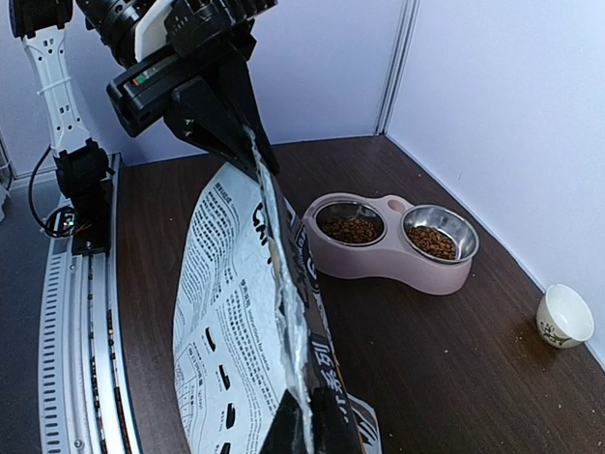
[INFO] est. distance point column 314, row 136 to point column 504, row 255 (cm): 57.2
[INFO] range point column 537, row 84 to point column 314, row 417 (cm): 68.2
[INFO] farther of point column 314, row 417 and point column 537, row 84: point column 537, row 84
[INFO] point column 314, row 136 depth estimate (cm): 88.1
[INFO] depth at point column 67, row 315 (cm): 37.3
